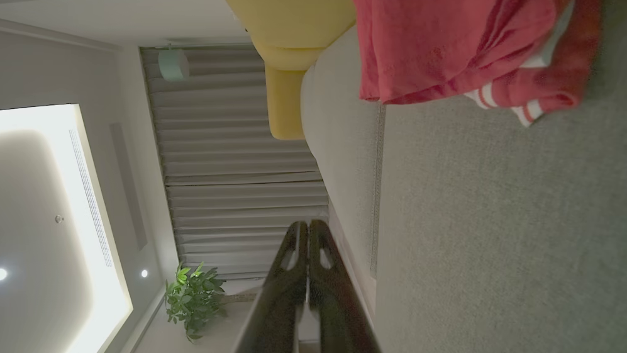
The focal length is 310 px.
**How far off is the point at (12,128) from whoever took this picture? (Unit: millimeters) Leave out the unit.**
2149

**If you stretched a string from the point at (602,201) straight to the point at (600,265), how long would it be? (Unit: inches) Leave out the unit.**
0.9

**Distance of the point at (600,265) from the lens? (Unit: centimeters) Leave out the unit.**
11.2

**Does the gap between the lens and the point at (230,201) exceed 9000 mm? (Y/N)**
N

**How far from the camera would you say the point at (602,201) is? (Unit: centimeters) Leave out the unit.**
11.2

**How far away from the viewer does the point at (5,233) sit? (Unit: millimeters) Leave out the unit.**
1997

